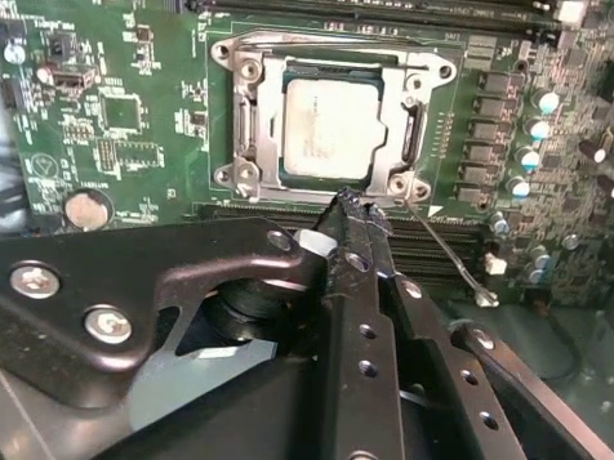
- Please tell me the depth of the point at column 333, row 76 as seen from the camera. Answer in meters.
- It's 0.215 m away.
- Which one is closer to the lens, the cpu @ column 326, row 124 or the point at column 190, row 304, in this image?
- The point at column 190, row 304 is closest.
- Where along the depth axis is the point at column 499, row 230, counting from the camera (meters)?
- I'd estimate 0.247 m.
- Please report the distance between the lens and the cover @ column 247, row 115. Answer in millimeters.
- Around 223 mm.
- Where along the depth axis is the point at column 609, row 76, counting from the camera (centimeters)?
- Looks like 21.5 cm.
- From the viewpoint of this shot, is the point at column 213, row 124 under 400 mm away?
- yes
